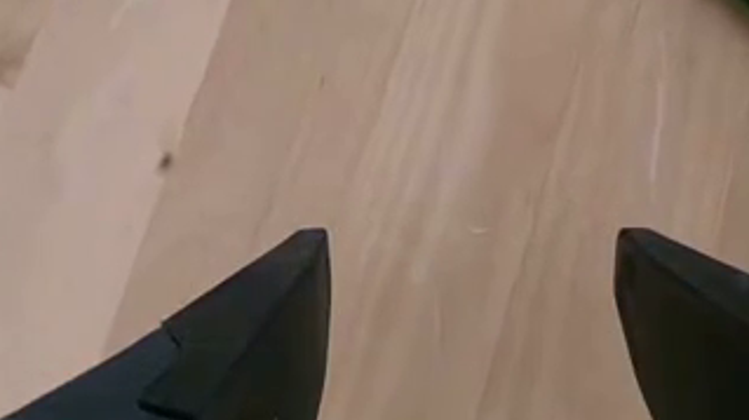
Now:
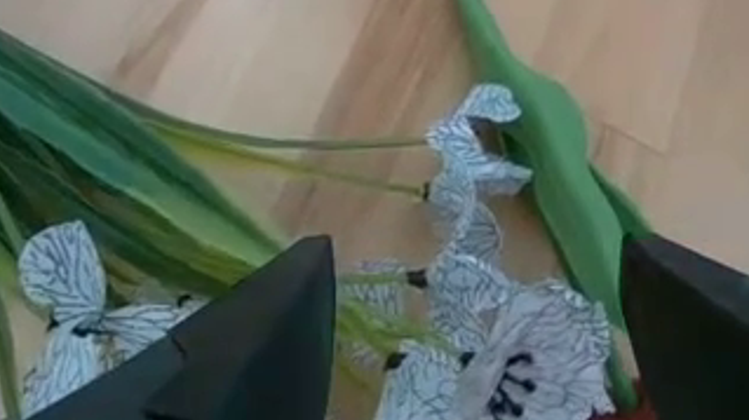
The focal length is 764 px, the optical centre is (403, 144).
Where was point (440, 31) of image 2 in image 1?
out of view
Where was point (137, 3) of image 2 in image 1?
out of view
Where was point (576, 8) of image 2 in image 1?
out of view
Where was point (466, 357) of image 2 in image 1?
out of view
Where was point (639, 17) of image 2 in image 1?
out of view
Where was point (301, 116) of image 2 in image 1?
out of view
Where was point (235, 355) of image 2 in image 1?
on the gripper
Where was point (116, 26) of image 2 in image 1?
out of view
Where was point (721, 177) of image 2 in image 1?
out of view
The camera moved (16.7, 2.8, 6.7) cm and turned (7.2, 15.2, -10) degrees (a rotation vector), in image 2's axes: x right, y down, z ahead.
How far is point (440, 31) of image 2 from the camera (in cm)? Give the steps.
Match in image 1: out of view, so can't triangulate
Depth by eye ≈ 21.4 cm
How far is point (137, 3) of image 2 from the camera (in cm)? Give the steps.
Match in image 1: out of view, so can't triangulate
Depth by eye ≈ 18.9 cm
